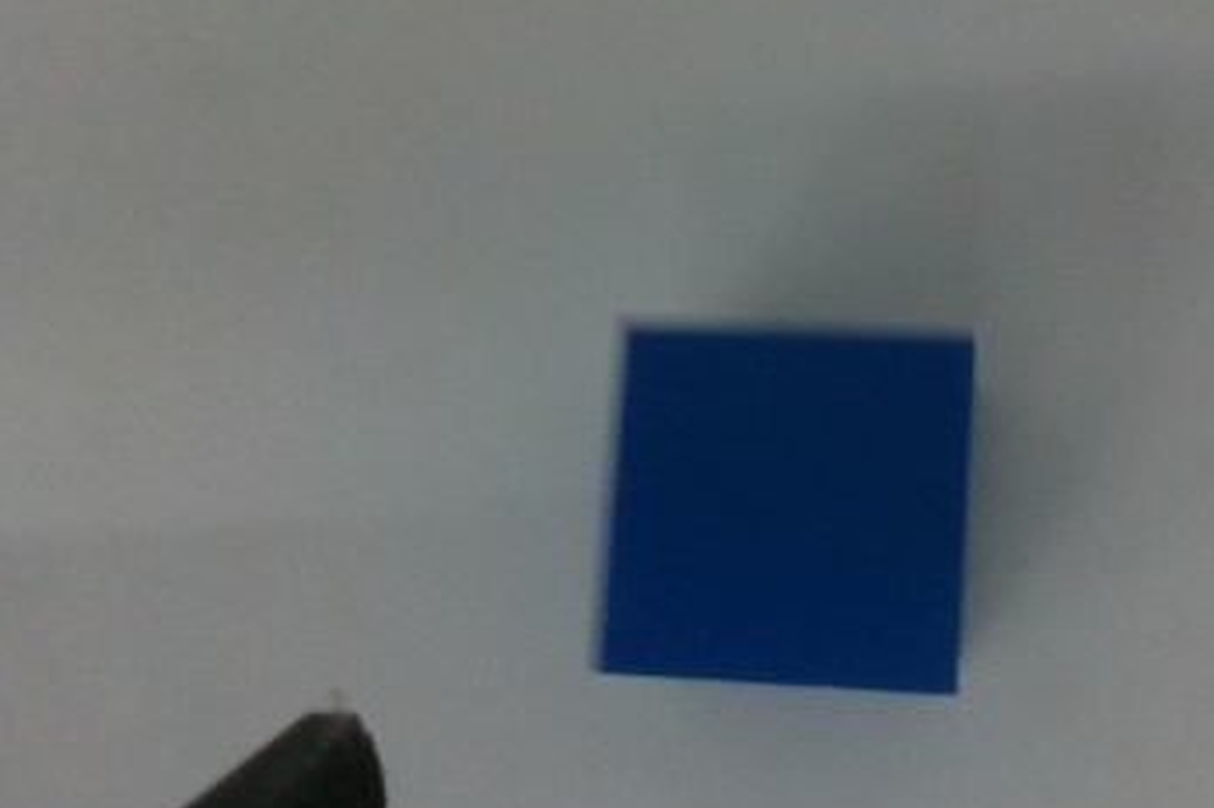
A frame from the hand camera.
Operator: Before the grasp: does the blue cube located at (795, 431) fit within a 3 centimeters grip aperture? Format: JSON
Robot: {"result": false}
